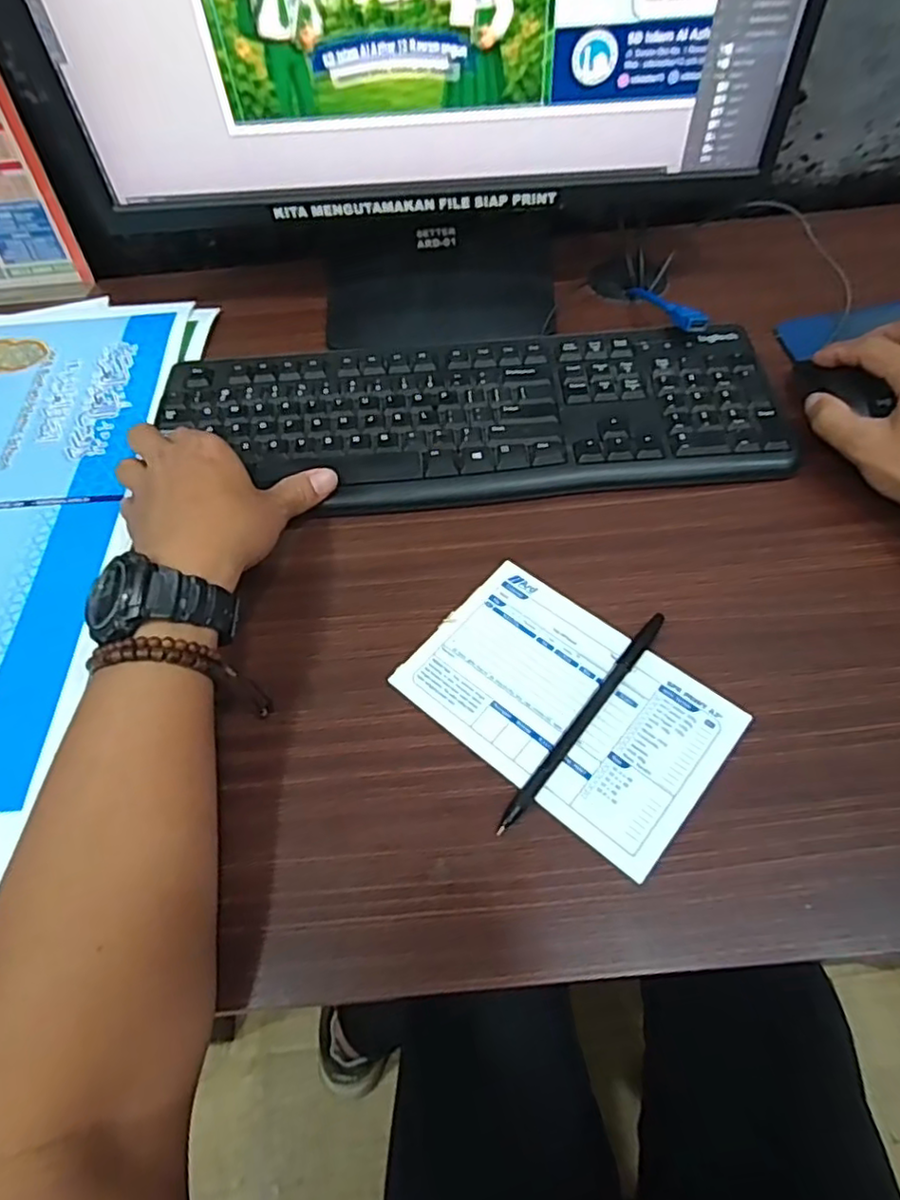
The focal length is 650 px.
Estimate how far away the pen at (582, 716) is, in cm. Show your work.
Edges: (662, 614), (497, 834)
Real span across the line of sight ~ 14.5 cm
Span in the image = sqrt((662 - 497)**2 + (834 - 614)**2) = 275 px
Distance from the camera = focal length * real span / span in the image = 650 * 14.5 / 275 = 34.3 cm
